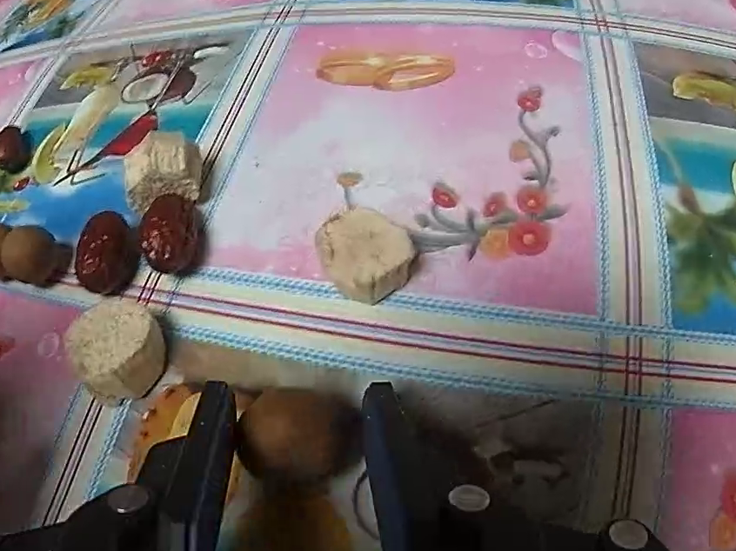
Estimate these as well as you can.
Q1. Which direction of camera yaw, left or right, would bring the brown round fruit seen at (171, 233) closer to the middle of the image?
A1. left

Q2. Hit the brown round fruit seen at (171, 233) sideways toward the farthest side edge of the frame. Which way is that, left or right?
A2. right

